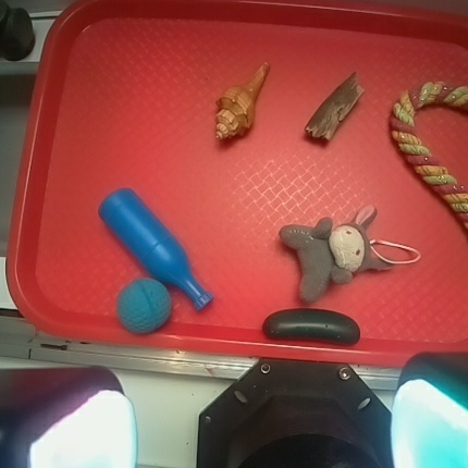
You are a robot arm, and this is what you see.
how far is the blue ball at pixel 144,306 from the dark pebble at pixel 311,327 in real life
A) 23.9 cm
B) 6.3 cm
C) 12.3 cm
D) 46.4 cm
C
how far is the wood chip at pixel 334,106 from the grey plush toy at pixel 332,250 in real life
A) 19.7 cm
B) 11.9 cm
B
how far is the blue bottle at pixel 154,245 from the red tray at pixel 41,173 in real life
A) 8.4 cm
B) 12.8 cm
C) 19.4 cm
B
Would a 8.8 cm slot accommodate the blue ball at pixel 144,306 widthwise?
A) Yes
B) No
A
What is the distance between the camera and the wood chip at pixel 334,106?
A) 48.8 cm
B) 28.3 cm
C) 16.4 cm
B
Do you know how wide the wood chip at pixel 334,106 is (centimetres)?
2.2 cm
